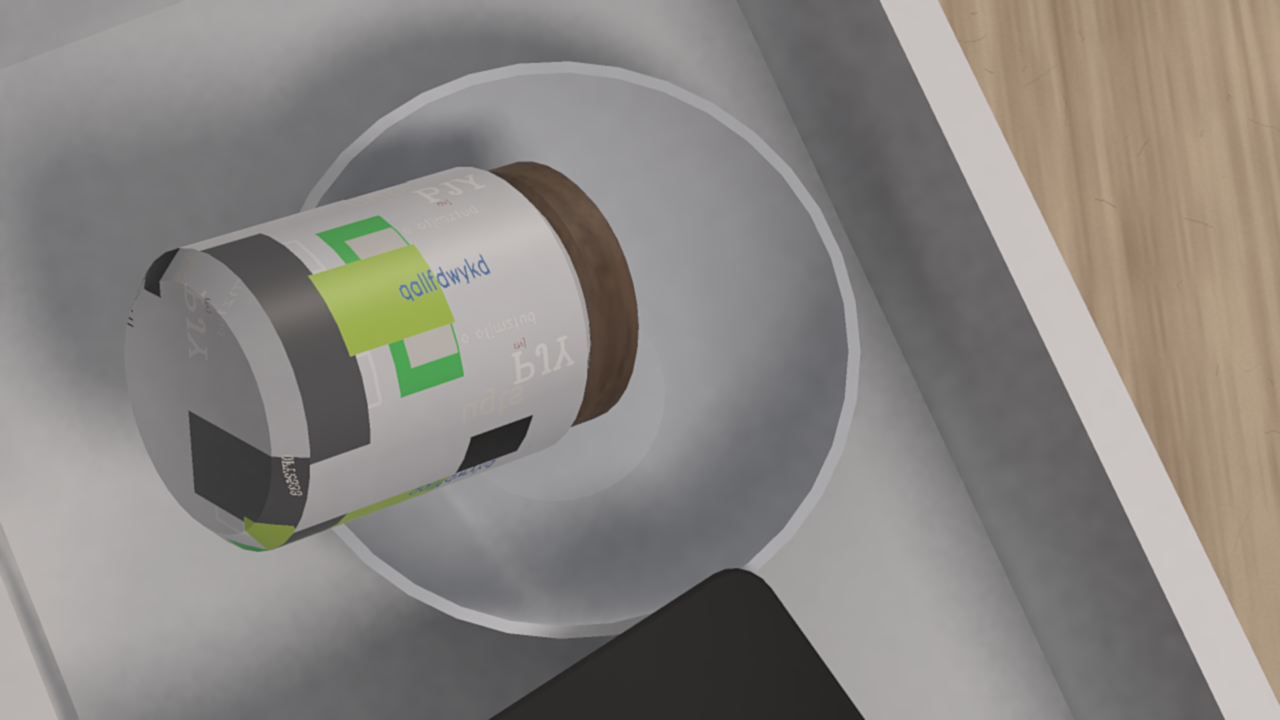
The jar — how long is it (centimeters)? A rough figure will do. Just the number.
12
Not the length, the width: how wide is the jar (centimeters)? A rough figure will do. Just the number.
7
